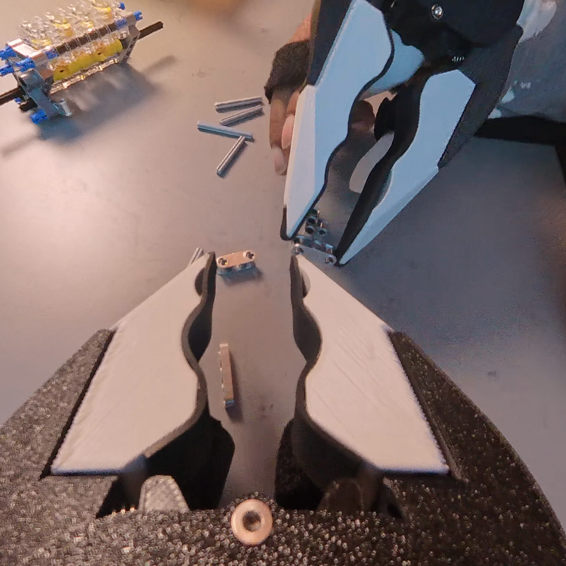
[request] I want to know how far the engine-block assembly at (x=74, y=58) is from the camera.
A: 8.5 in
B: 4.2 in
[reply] A
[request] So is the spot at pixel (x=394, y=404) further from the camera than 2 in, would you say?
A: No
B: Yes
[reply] B
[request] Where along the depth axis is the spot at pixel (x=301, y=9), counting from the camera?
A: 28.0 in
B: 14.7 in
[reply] B
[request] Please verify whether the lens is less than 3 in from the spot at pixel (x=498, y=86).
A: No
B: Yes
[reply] A
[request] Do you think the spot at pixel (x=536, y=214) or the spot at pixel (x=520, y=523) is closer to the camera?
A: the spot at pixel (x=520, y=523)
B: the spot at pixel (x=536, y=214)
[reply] A
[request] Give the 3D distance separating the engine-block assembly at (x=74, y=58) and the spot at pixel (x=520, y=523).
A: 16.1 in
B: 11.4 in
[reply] B
